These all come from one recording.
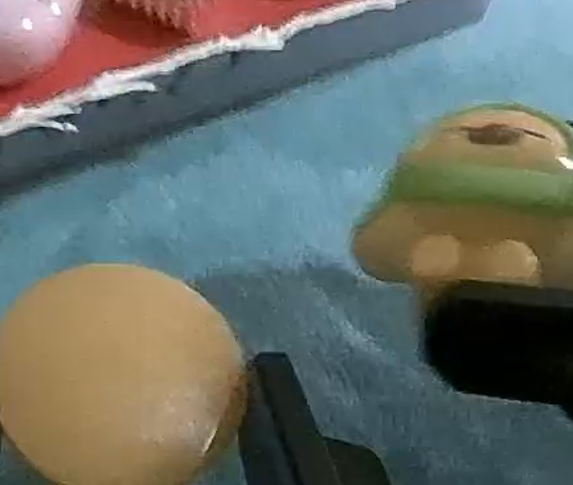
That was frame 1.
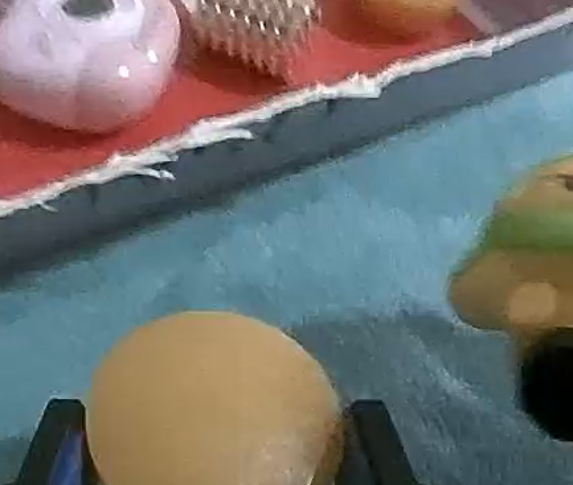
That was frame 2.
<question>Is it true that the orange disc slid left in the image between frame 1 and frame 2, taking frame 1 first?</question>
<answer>No</answer>
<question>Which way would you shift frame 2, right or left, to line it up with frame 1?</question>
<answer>Left</answer>
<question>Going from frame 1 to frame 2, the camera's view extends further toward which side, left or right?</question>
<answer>Left</answer>
